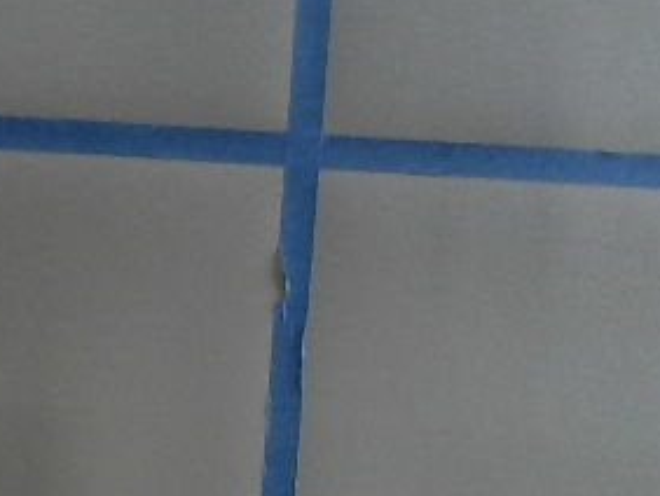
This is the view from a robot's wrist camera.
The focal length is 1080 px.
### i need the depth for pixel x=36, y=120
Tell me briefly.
31.4 centimetres, roughly.

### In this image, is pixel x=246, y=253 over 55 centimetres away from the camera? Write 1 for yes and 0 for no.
0

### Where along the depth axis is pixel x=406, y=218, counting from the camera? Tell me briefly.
The depth is 32.5 centimetres.

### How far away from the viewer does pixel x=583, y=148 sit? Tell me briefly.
Roughly 33.1 centimetres from the viewpoint.

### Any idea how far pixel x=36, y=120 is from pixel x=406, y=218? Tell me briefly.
approx 11.2 centimetres

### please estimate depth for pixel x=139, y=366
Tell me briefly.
Its depth is about 31.5 centimetres.

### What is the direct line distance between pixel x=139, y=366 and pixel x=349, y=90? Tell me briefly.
Estimated: 10.1 centimetres.

